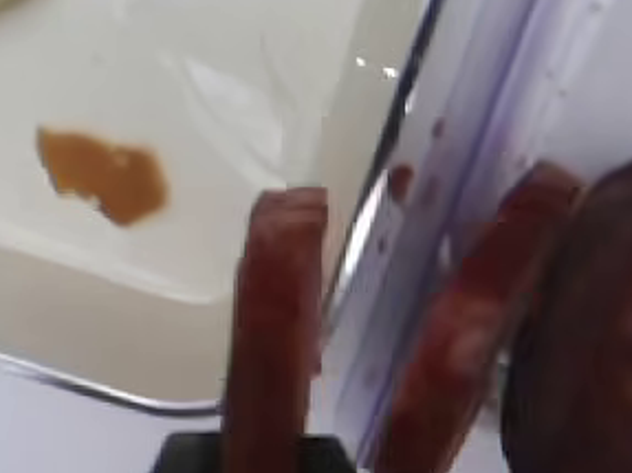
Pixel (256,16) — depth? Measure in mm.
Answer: 184 millimetres.
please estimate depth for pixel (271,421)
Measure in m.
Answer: 0.099 metres.
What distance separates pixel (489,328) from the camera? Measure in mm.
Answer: 144 millimetres.
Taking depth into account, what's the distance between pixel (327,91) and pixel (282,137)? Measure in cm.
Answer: 1.2 centimetres.
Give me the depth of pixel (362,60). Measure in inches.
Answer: 7.3 inches.
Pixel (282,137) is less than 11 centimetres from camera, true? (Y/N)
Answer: N.
